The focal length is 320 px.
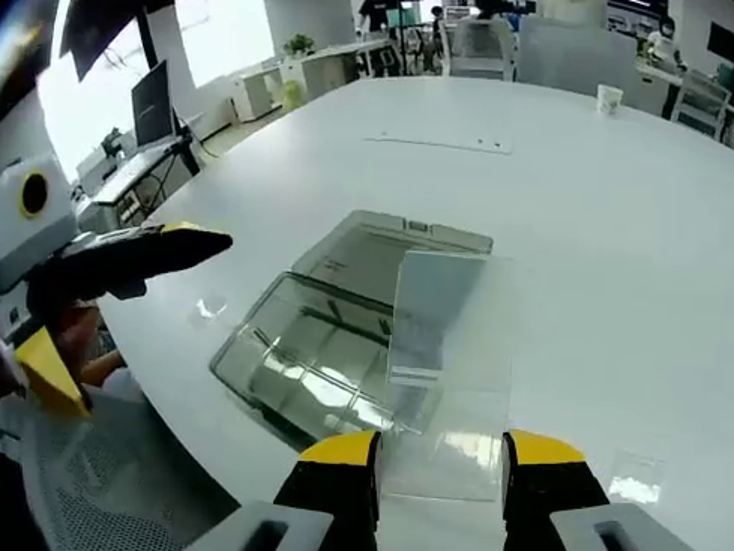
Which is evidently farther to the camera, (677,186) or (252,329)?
(677,186)

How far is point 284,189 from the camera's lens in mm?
526

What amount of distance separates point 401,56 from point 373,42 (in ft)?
1.568

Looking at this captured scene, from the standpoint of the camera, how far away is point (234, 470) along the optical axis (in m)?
0.216

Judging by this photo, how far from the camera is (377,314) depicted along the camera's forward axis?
0.256m

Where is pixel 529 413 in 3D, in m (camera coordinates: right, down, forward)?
(0.116, 0.103, 0.195)

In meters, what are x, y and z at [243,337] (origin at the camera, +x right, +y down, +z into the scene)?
(-0.112, 0.053, 0.266)

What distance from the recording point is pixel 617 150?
43.5cm

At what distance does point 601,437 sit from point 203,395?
357 mm

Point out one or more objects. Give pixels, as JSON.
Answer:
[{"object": "transparent fixture", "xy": [323, 340]}, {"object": "clear flat divider", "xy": [443, 377]}]

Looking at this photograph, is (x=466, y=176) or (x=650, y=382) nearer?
(x=650, y=382)

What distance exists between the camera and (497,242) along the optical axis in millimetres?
325

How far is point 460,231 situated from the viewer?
0.304 metres

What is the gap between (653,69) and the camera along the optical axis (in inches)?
54.93

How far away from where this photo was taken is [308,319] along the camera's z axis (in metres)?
0.309

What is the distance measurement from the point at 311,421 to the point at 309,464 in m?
0.168

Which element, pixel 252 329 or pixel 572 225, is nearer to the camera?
pixel 252 329

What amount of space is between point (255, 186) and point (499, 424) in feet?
1.918
